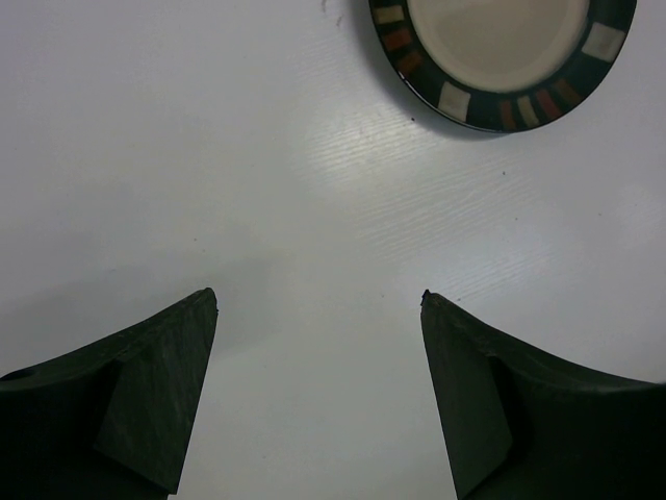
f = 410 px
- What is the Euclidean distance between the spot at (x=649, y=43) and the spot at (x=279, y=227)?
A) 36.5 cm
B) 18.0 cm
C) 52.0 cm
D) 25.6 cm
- A
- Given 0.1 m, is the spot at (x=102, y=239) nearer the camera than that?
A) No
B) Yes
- A
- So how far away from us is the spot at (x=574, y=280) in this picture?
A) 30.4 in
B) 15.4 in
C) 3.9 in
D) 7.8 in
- B
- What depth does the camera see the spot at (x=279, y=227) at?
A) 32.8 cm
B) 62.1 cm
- A
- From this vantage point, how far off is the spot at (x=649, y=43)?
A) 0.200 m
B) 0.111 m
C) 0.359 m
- C
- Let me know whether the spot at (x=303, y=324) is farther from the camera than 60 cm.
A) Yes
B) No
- B
